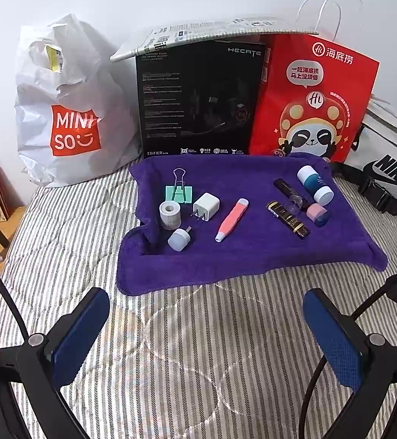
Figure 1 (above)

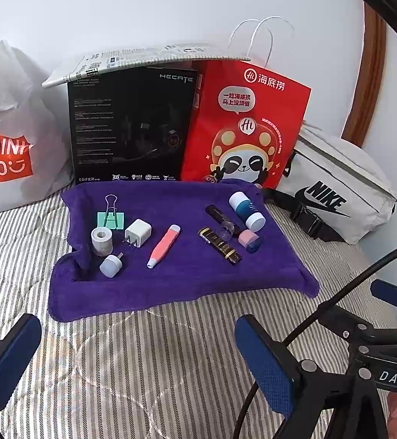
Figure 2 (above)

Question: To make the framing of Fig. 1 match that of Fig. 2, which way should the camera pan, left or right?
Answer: Right

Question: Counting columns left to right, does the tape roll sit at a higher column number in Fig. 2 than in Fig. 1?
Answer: No

